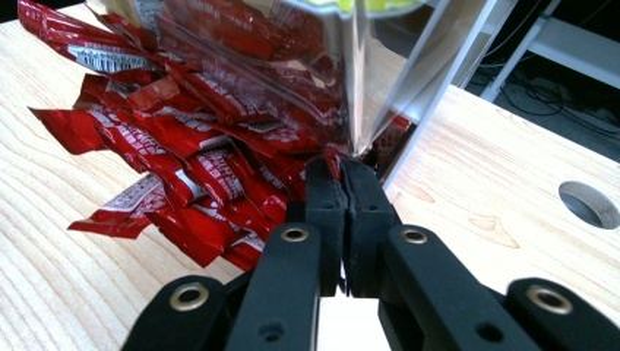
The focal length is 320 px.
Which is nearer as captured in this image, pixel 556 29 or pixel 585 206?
pixel 585 206

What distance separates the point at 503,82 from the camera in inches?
60.34

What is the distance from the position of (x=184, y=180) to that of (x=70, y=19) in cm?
7.4

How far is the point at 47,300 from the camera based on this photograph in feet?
0.550

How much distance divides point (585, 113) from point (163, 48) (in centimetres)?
212.9

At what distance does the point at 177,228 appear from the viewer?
0.100 metres

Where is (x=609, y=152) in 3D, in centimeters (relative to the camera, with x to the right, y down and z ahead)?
(136.8, -10.2, 144.1)

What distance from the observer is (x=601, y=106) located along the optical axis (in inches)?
65.38

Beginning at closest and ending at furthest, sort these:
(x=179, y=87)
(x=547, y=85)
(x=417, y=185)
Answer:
(x=179, y=87)
(x=417, y=185)
(x=547, y=85)

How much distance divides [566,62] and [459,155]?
146.7 cm

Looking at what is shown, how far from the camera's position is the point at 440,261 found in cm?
6.4

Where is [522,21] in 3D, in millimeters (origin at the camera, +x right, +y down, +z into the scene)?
(991, -716, 1465)

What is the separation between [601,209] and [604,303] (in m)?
0.111

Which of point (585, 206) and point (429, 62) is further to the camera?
point (585, 206)

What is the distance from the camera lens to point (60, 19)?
0.115 metres

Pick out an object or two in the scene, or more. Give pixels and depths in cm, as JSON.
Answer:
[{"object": "red sachet", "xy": [177, 170], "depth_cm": 11.6}]

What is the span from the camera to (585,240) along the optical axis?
245 mm

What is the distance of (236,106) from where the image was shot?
88 millimetres
